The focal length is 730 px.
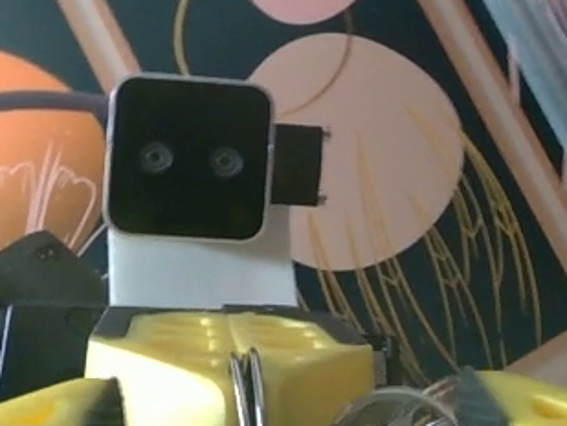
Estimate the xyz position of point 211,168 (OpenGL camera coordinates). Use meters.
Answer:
(-0.019, 0.012, -0.190)

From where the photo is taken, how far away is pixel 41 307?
0.575 ft

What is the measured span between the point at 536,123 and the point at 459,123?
89mm

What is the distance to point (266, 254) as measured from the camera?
197mm

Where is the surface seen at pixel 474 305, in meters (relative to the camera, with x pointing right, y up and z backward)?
(0.203, -0.097, -0.785)

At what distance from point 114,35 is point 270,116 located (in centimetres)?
59.2

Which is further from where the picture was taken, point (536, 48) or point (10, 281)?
point (536, 48)

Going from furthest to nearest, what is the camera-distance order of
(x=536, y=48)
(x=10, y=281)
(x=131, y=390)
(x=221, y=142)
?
1. (x=536, y=48)
2. (x=10, y=281)
3. (x=221, y=142)
4. (x=131, y=390)

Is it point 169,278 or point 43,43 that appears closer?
point 169,278

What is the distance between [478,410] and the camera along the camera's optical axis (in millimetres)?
88

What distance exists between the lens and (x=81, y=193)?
0.731 m

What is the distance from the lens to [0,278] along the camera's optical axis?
0.248 meters

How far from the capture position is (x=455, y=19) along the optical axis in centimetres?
78.8

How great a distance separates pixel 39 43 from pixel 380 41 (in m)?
0.359

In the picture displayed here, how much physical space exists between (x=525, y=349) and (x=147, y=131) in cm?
69.3

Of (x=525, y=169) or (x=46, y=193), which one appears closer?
(x=46, y=193)

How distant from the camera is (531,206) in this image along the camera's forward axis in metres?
0.796

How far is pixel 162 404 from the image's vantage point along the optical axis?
10.9cm

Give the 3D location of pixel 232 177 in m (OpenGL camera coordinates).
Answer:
(-0.014, 0.010, -0.191)

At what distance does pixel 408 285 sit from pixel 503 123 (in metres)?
0.206

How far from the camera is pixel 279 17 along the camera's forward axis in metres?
0.762

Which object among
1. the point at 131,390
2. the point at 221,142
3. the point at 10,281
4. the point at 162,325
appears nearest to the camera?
the point at 131,390

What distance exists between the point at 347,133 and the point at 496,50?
7.63 inches
